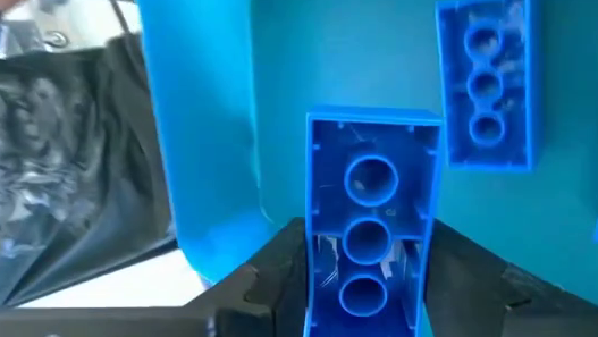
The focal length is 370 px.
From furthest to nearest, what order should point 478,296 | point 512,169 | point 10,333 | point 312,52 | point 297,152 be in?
point 297,152 → point 312,52 → point 512,169 → point 478,296 → point 10,333

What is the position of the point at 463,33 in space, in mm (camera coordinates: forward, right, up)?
(132, 62, 51)

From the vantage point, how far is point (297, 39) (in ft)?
0.72

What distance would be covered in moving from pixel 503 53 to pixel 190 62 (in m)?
0.17

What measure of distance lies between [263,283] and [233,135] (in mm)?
200

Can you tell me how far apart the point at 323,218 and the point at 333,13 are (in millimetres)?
145

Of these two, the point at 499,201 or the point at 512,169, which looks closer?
the point at 512,169

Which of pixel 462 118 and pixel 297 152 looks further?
pixel 297 152

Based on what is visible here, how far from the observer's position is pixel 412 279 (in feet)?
0.30

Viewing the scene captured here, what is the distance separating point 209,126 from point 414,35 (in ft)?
0.46

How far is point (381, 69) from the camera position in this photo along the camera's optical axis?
18.6cm

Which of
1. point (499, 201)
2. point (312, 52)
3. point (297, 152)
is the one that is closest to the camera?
point (499, 201)

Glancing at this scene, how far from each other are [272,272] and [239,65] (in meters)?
0.20

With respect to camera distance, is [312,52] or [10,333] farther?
[312,52]

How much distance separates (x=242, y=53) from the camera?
24.5 cm

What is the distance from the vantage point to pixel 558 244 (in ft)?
0.47

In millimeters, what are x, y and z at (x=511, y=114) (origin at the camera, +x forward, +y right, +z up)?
(130, 79, 20)

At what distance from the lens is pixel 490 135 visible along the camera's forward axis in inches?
5.27

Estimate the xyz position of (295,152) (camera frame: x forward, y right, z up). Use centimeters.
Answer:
(24.9, -0.2, 1.1)

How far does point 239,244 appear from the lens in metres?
0.25

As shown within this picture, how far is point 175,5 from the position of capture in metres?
0.20

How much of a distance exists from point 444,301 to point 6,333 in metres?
0.07

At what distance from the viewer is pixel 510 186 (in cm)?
15.4
